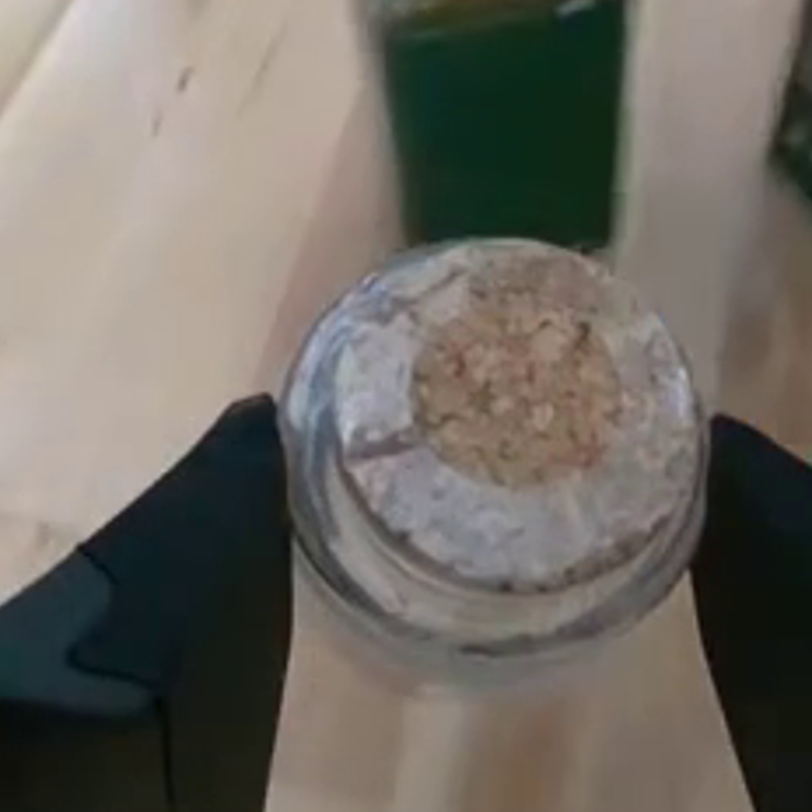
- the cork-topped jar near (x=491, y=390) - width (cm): 3.4
